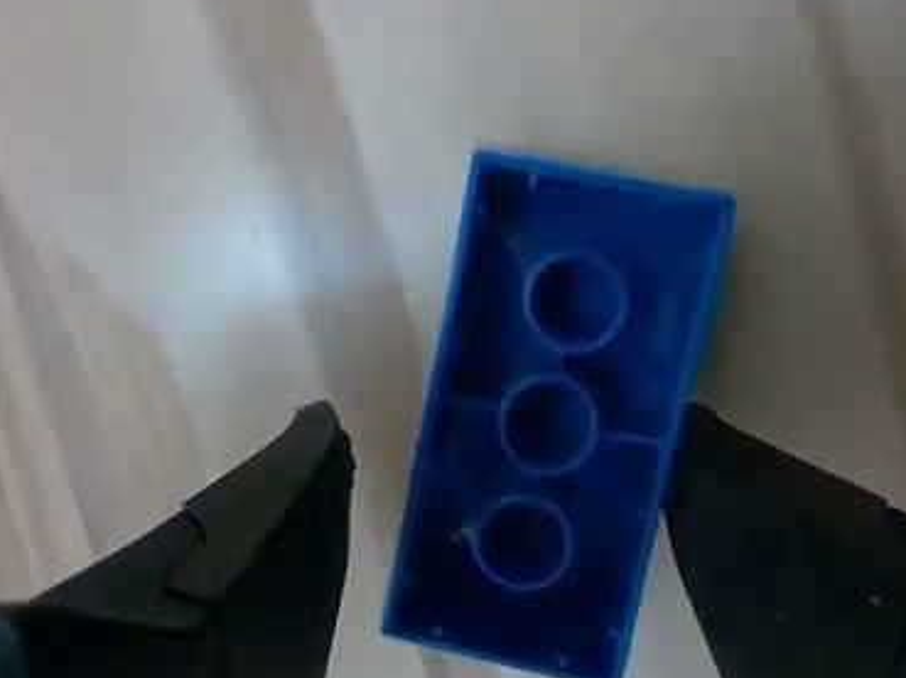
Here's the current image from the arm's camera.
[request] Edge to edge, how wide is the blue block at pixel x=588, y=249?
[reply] About 30 millimeters.
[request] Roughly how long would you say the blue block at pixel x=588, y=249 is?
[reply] Estimated 62 millimeters.
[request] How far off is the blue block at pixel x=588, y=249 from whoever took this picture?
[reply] Somewhere near 95 millimeters.
